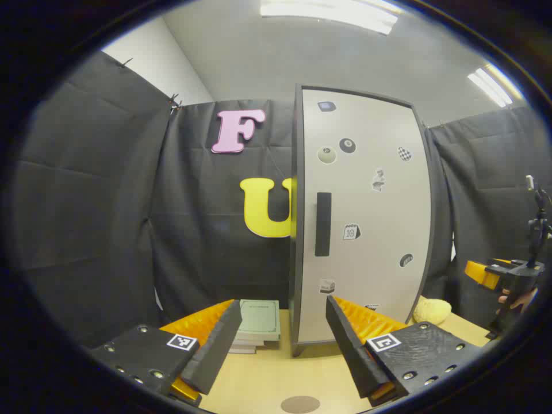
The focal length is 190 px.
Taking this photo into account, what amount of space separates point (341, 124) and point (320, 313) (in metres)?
0.535

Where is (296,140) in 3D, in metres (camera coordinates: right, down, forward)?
(0.048, -0.176, 0.400)

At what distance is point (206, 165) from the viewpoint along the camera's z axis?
933 millimetres

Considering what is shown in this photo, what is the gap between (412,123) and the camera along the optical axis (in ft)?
1.247

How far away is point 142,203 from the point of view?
31.19 inches

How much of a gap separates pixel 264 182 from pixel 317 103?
0.574 metres

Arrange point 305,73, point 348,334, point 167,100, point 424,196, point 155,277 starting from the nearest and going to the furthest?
point 348,334
point 424,196
point 155,277
point 167,100
point 305,73

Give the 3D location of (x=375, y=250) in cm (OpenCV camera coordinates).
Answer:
(23.3, 11.7, 37.4)

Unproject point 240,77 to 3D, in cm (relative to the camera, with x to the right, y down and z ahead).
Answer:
(-54.0, -214.0, 201.3)

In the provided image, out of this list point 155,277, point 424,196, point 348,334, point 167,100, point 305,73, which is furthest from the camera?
point 305,73

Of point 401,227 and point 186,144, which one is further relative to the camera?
point 186,144

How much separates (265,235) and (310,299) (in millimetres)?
525

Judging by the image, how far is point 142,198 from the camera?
2.598ft

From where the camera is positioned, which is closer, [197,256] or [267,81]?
[197,256]

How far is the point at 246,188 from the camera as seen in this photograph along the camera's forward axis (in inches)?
36.06

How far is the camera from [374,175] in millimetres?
380

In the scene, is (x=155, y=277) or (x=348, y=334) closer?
(x=348, y=334)

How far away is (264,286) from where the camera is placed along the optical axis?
2.836 feet

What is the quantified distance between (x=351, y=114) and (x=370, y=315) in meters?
0.479

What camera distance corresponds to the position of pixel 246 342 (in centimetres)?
46.0

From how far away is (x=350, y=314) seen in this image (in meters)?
0.103

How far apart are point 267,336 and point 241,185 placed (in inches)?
30.38

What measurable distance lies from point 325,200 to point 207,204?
2.318 feet
